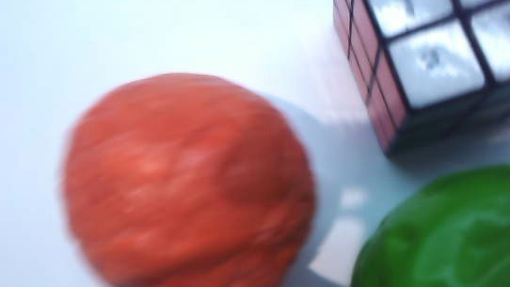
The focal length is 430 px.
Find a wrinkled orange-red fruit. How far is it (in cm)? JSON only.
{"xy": [190, 187], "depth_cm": 9.8}
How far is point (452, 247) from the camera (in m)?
0.09
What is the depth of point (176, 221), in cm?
9.9
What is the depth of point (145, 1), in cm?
18.9
